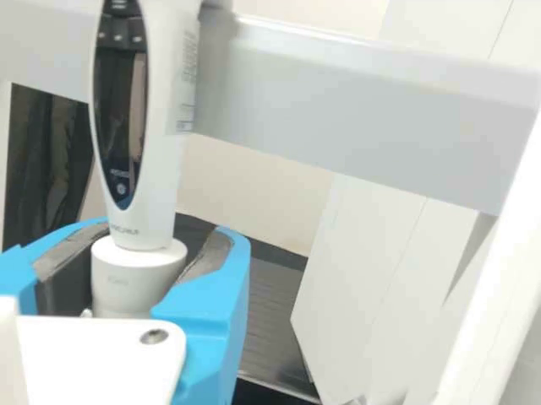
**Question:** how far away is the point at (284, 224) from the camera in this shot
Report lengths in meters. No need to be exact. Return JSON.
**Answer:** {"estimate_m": 1.05}

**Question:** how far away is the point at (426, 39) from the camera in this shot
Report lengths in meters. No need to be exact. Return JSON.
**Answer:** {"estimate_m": 0.29}

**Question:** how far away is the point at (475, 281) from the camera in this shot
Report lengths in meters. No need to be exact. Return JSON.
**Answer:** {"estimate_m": 0.13}

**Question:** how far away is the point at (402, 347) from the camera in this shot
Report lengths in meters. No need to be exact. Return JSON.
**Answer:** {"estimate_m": 0.28}

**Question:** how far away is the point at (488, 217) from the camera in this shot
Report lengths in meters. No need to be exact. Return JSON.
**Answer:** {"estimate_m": 0.14}

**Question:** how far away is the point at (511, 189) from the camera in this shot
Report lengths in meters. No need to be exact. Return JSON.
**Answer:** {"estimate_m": 0.13}

